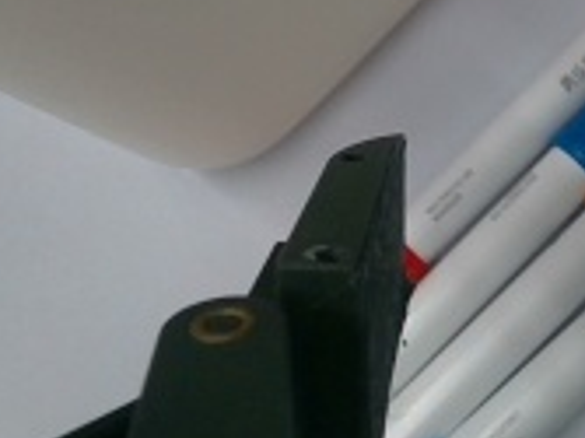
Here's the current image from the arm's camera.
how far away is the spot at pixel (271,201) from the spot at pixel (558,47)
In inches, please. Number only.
3.5
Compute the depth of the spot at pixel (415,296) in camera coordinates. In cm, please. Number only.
17.9
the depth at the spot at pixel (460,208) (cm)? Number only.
17.8
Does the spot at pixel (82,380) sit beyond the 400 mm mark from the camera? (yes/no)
No.
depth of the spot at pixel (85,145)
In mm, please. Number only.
253
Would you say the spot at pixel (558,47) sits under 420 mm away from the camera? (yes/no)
Yes.
